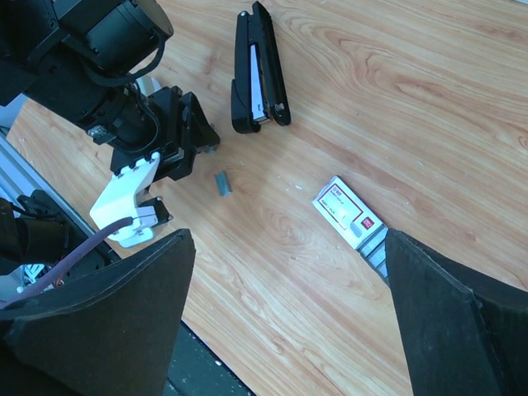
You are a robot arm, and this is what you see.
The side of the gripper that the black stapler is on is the left.
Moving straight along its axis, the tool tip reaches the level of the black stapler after 25.6 centimeters.
